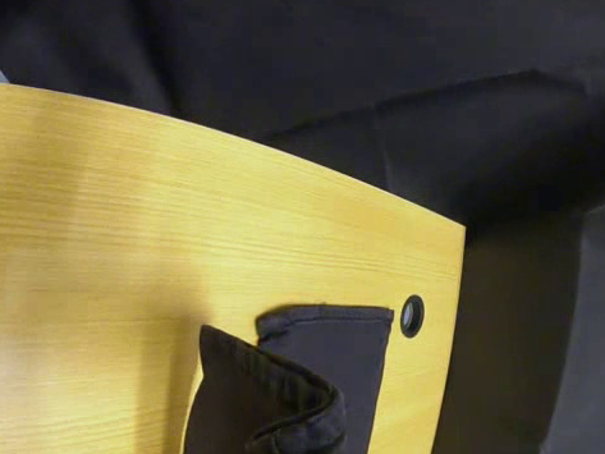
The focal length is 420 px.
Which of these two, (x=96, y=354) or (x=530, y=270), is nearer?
(x=96, y=354)

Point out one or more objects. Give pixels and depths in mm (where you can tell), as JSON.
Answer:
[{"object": "cuff", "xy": [283, 406]}, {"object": "light wooden table", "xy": [1, 290], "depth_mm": 181}]

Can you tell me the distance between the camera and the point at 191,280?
0.892 ft

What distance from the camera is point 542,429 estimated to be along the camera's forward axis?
44.2 cm

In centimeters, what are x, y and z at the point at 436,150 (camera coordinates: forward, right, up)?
(69.6, 23.3, 16.4)

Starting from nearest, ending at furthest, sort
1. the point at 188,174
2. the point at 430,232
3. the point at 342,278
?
the point at 188,174
the point at 342,278
the point at 430,232

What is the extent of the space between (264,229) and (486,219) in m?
0.429

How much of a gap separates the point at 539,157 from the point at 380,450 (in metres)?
0.547

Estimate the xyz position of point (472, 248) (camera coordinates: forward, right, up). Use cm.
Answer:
(61.1, 26.8, -3.1)

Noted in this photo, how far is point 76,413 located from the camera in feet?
0.669

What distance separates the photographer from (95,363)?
218 millimetres

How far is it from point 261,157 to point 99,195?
13.0 centimetres

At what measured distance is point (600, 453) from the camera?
0.365 m

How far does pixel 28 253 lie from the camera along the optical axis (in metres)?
0.194

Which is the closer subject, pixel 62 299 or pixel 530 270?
pixel 62 299

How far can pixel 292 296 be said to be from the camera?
34.3cm

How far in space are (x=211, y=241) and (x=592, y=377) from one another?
20.25 inches

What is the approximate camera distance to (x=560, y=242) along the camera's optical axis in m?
0.498
